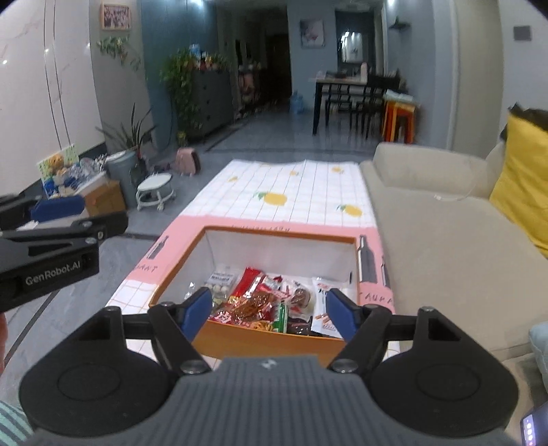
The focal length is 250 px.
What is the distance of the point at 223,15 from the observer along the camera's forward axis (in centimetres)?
336.8

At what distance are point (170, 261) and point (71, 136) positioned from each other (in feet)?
5.66

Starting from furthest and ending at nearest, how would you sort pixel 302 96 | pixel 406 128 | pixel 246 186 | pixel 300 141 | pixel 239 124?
pixel 302 96 → pixel 239 124 → pixel 300 141 → pixel 406 128 → pixel 246 186

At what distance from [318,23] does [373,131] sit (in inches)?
98.67

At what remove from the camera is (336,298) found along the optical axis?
122mm

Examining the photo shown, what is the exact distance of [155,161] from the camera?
8.166ft

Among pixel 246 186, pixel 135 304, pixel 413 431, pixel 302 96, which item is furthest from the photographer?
pixel 302 96

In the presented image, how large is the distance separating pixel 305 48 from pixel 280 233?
4886 millimetres

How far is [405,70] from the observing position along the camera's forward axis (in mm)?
2440

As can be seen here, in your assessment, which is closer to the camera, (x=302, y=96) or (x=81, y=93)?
(x=81, y=93)

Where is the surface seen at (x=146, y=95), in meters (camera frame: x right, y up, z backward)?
(-1.295, 1.423, -2.192)

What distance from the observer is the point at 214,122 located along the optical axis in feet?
10.69

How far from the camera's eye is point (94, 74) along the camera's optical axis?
145.9cm

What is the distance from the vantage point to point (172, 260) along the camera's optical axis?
586mm

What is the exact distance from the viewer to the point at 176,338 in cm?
6.8

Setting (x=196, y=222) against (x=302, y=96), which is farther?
(x=302, y=96)

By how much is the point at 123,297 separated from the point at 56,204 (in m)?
0.41

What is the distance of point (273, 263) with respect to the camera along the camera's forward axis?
1.668ft

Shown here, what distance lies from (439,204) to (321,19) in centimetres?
471.4

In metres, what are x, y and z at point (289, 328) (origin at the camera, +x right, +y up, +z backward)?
(0.030, -0.151, -0.386)

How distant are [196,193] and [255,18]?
198.87 inches

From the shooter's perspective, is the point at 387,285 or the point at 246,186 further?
the point at 246,186

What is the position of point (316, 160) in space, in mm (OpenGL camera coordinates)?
(435, 675, -2339)
